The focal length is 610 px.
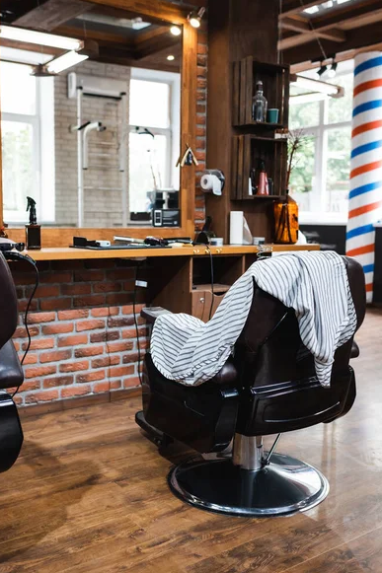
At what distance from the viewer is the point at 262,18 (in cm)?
392

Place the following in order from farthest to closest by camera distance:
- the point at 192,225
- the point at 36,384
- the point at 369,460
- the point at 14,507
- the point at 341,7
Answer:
the point at 341,7 → the point at 192,225 → the point at 36,384 → the point at 369,460 → the point at 14,507

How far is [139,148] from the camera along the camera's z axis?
3770mm

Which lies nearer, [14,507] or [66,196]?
[14,507]

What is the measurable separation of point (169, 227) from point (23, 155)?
96cm

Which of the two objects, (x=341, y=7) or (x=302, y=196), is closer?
(x=341, y=7)

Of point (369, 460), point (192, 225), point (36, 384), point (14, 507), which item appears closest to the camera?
point (14, 507)

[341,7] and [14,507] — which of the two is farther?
[341,7]

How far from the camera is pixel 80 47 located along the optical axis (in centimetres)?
354

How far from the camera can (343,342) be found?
2.11 metres

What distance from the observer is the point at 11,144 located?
11.3 ft

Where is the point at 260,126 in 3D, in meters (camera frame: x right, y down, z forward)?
(0.45, -1.04, 3.94)

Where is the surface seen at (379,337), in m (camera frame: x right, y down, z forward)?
(1.66, 0.45, 5.35)

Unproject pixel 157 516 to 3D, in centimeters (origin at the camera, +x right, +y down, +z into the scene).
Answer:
(-12, 81, 214)

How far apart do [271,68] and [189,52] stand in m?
0.56

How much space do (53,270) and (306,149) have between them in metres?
7.22

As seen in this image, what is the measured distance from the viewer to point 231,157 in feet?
12.7

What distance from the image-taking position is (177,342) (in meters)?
2.18

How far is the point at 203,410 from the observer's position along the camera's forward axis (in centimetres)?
209

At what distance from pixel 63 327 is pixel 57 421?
0.52 metres

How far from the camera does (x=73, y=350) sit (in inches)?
134

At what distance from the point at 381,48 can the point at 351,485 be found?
5.92 meters

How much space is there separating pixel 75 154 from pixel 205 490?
2464 millimetres
